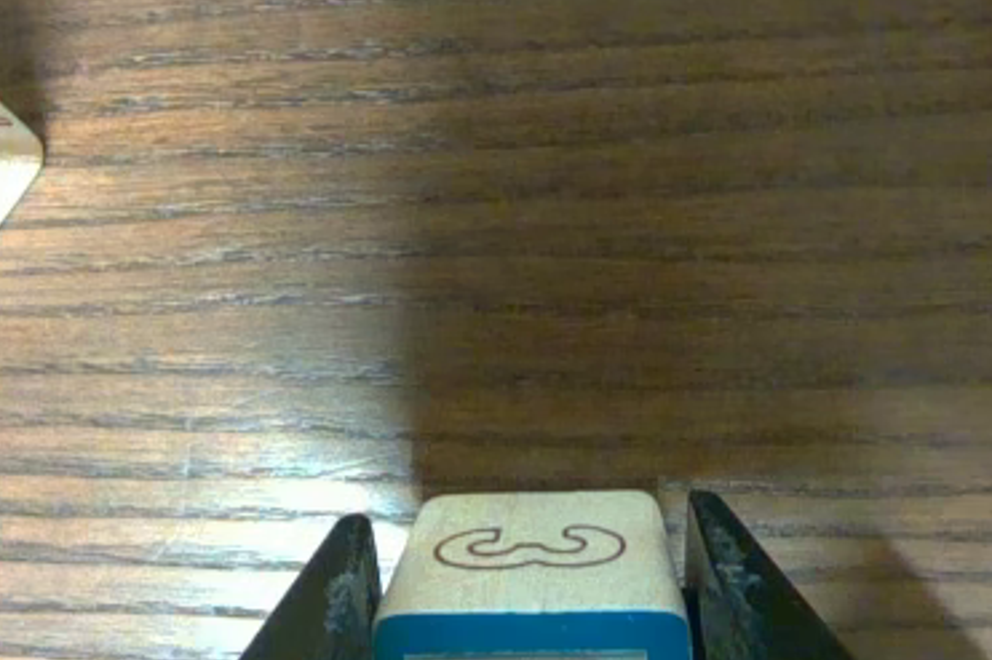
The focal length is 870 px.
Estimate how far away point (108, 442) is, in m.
0.115
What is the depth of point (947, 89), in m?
0.100
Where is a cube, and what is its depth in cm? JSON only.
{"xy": [530, 629], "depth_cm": 7.9}
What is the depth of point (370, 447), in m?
0.111
